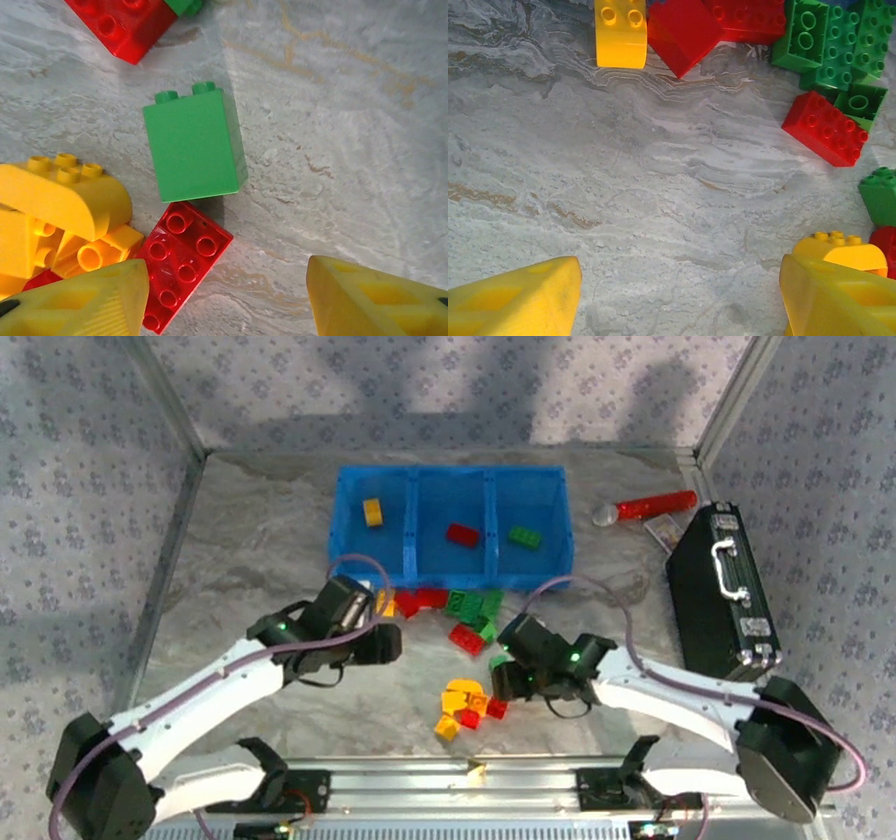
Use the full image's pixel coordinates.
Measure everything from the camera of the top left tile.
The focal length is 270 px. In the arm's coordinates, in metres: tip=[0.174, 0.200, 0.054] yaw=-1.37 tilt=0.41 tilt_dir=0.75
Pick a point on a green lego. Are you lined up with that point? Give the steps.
Green lego: pixel (194, 144)
Where the gripper would land: (246, 231)
Offset right in the image ≈ -0.014 m
Offset up in the image ≈ 0.044 m
Image right, in the arm's axes = (cos(yaw), sin(yaw)) = (cos(-1.37), sin(-1.37)) = (0.199, -0.980)
Image up, in the arm's axes = (-sin(yaw), cos(yaw)) = (0.980, 0.199)
Move = offset right · image right + offset up · image up = -0.014 · (0.199, -0.980) + 0.044 · (0.980, 0.199) = (0.040, 0.022) m
Goal = tip + move = (0.174, 0.200) + (0.040, 0.022) = (0.214, 0.222) m
Length of the move = √(0.040² + 0.022²) = 0.046 m
Lined up (within 0.02 m)? 0.046 ≥ 0.02, so no
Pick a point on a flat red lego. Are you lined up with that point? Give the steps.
Flat red lego: pixel (178, 262)
Where the gripper would land: (246, 231)
Offset right in the image ≈ -0.027 m
Offset up in the image ≈ -0.010 m
Image right, in the arm's axes = (cos(yaw), sin(yaw)) = (cos(-1.37), sin(-1.37)) = (0.199, -0.980)
Image up, in the arm's axes = (-sin(yaw), cos(yaw)) = (0.980, 0.199)
Move = offset right · image right + offset up · image up = -0.027 · (0.199, -0.980) + (-0.010) · (0.980, 0.199) = (-0.015, 0.024) m
Goal = tip + move = (0.174, 0.200) + (-0.015, 0.024) = (0.159, 0.224) m
Length of the move = √((-0.015)² + 0.024²) = 0.028 m
Lined up (within 0.02 m)? 0.028 ≥ 0.02, so no
